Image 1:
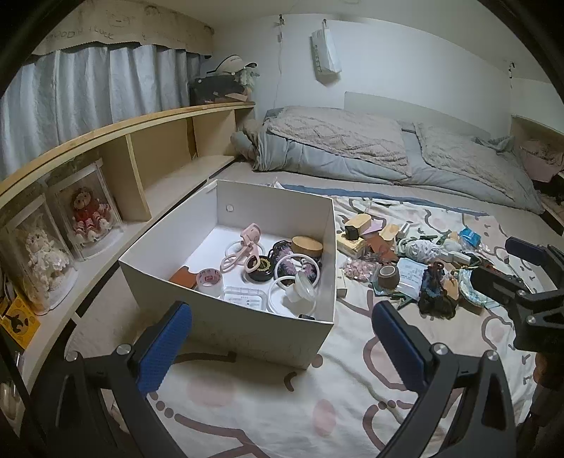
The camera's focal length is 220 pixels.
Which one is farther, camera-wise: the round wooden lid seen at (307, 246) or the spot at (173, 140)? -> The spot at (173, 140)
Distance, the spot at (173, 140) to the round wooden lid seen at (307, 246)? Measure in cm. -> 85.5 centimeters
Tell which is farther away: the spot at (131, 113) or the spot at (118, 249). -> The spot at (131, 113)
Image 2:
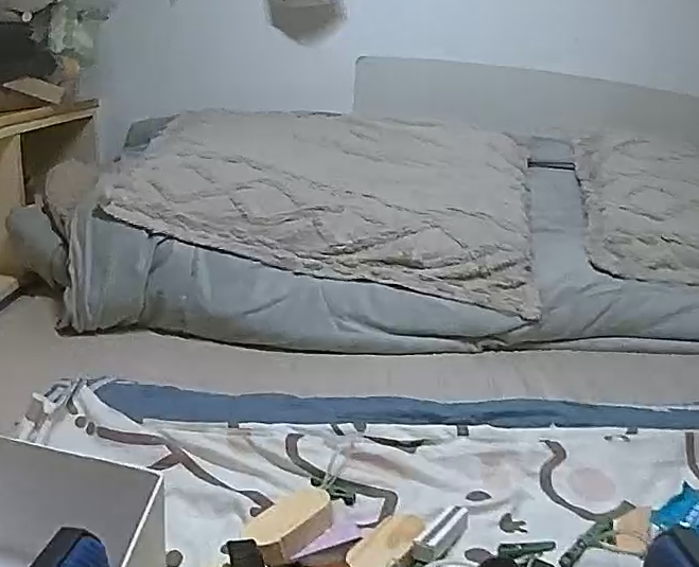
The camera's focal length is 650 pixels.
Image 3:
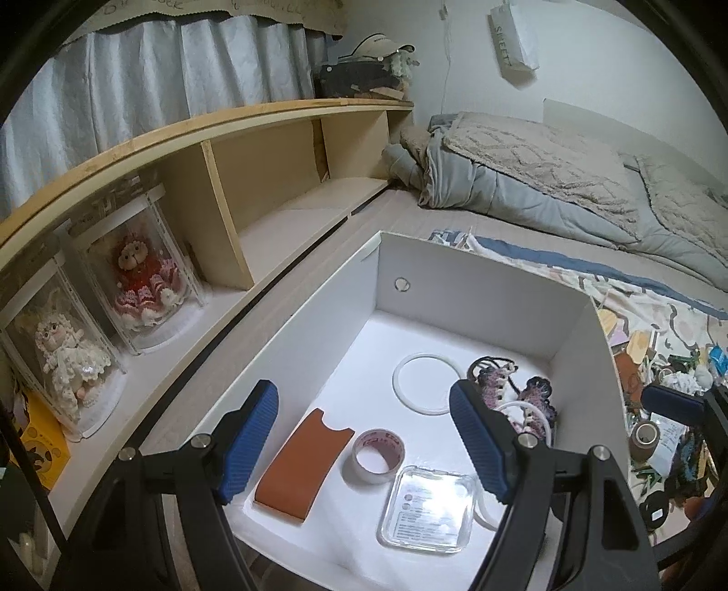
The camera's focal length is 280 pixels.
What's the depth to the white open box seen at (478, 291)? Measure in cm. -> 29.6 centimeters
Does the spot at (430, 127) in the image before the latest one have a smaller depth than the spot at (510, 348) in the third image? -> No
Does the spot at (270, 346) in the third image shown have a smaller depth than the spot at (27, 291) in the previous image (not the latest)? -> Yes
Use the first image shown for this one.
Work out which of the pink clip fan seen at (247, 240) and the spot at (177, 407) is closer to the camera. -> The spot at (177, 407)
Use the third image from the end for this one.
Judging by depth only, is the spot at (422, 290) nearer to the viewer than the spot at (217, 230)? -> Yes
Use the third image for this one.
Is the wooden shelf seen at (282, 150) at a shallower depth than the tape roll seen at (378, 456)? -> No
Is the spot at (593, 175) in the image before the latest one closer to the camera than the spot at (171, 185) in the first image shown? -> No
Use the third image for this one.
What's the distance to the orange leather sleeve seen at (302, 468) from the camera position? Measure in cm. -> 19.7 centimeters
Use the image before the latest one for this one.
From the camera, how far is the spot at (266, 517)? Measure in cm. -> 51.0 centimeters
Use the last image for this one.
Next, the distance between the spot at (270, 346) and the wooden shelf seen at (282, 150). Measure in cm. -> 75.0 centimeters
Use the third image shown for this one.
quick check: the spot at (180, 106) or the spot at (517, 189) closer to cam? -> The spot at (180, 106)
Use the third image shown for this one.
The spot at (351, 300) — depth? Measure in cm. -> 28.8 centimeters
